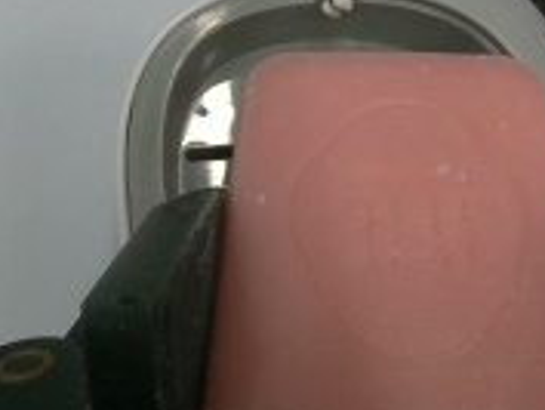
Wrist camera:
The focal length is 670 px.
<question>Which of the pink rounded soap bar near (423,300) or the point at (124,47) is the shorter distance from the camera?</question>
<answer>The pink rounded soap bar near (423,300) is nearer the lens.</answer>
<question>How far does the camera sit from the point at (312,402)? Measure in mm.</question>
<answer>78 mm or so.</answer>
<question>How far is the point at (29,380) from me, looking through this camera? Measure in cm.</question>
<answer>6.7 cm.</answer>
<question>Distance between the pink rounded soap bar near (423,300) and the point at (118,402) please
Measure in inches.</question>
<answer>It's about 1.5 in.</answer>
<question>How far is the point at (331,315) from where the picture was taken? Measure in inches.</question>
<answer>I'd say 3.3 in.</answer>
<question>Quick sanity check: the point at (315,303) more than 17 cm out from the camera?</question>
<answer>nope</answer>
